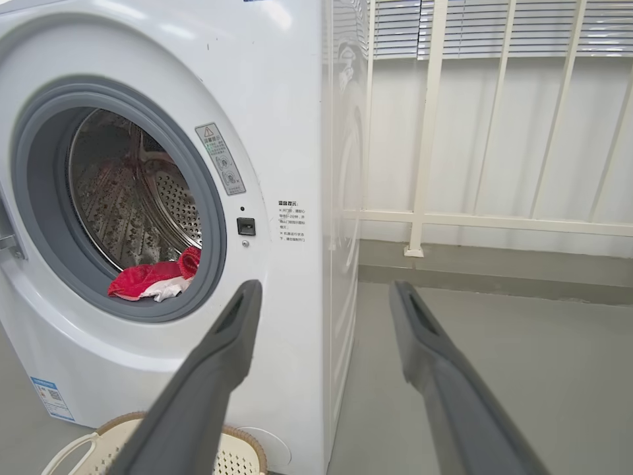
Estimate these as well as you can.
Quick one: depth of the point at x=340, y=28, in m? approx. 0.334 meters
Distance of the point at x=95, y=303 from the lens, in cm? approx. 49.4 centimeters
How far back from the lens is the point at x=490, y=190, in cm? approx. 113.5 centimeters
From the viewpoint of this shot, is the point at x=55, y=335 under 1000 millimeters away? yes
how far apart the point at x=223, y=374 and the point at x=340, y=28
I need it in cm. approx. 36.5 centimeters
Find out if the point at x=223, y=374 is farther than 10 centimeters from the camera no
